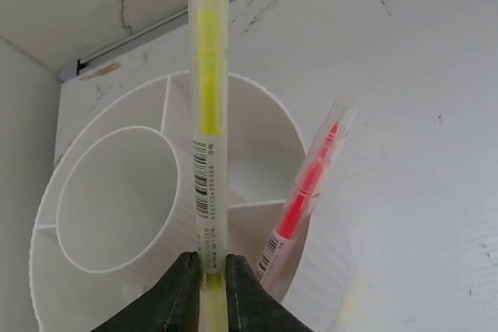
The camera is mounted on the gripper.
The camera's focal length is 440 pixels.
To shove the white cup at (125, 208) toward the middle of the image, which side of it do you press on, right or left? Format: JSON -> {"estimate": "left"}
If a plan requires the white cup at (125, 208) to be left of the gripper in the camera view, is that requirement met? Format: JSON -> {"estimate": "yes"}
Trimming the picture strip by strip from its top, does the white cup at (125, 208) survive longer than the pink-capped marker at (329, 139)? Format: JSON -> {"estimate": "yes"}
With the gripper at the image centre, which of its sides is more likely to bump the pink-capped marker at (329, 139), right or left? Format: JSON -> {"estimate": "right"}
